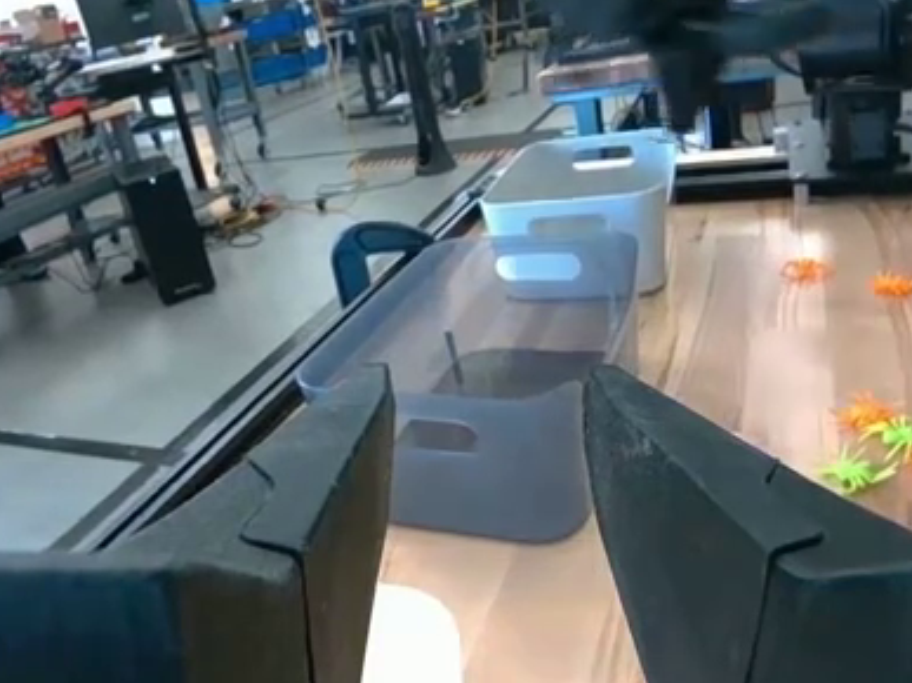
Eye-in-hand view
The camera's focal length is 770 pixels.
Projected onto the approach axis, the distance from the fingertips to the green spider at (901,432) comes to 223 millimetres.
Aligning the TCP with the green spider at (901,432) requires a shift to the right.
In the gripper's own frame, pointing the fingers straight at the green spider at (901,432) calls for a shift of 219 millimetres to the right and 143 millimetres down.
